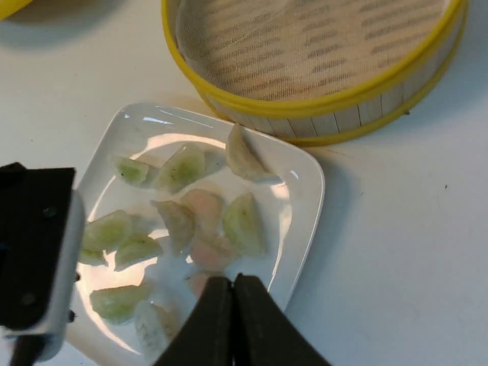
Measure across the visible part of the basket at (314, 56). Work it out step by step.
Real size ≈ 21.5 cm
Edge pixels: (183, 73), (444, 73)
Apparent size = 444 - 183 = 261 px
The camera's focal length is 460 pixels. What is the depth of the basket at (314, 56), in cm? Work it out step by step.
Distance from the camera = focal length * real size / apparent size = 460 * 21.5 / 261 = 37.9 cm
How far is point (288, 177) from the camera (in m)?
0.397
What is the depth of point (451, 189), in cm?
36.1
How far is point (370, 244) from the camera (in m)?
0.368
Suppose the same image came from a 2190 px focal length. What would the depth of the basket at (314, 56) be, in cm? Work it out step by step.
Distance from the camera = focal length * real size / apparent size = 2190 * 21.5 / 261 = 180.4 cm
